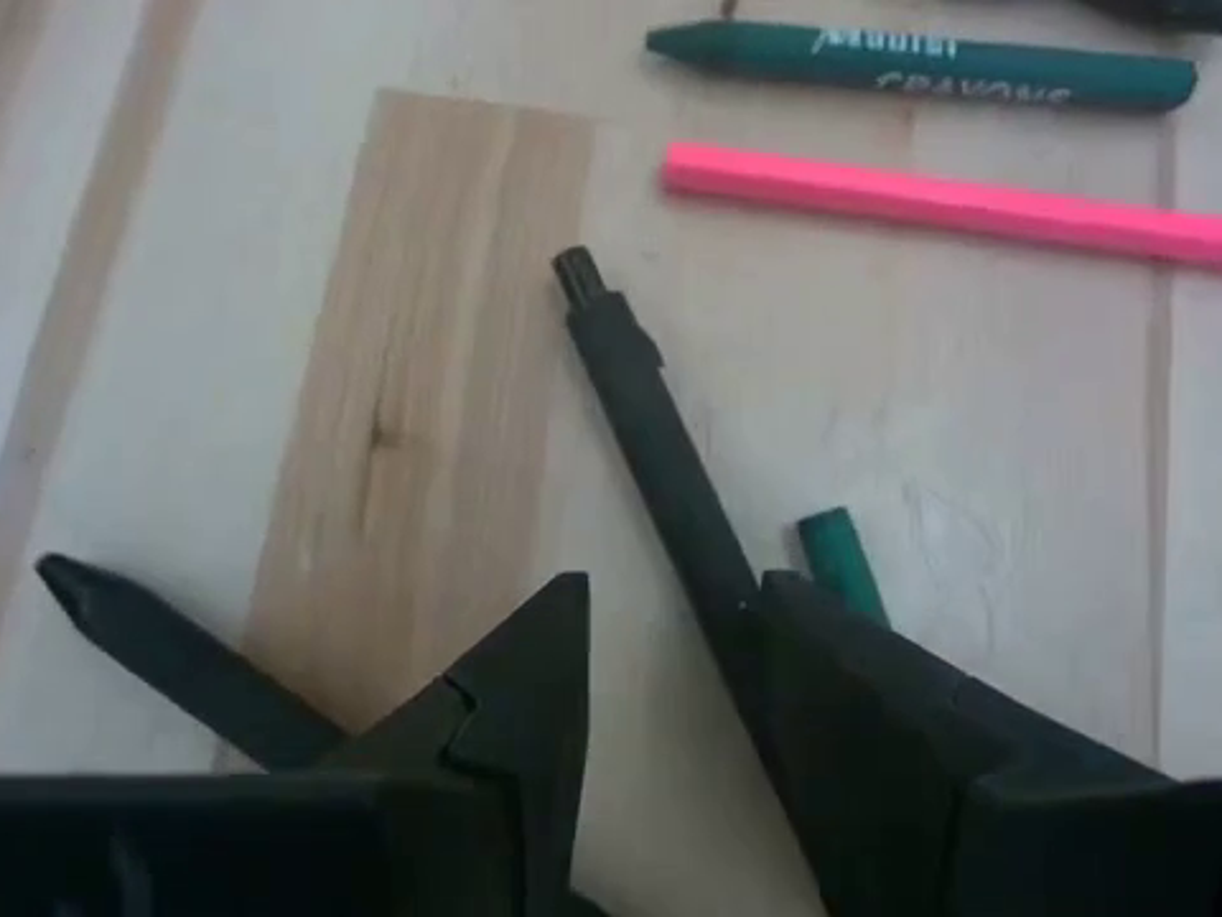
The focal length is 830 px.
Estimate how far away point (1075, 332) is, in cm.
13.0
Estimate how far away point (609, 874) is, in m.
0.114
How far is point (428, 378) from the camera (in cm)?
12.8
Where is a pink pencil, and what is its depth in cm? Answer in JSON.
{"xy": [1045, 215], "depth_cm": 12.9}
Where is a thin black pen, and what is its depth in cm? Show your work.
Position in the image: (658, 497)
Opposite edges: (573, 247), (746, 647)
Span in the image = √((746 − 573)² + (647 − 247)²) = 436 px
Physical span ≈ 6.6 cm
Depth = focal length × physical span / span in the image = 830 × 6.6 / 436 = 12.6 cm
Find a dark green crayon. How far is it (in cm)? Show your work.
Position in the image: (920, 67)
Opposite edges: (648, 40), (1193, 89)
Span in the image = √((1193 − 648)² + (89 − 40)²) = 547 px
Physical span ≈ 8.9 cm
Depth = focal length × physical span / span in the image = 830 × 8.9 / 547 = 13.5 cm
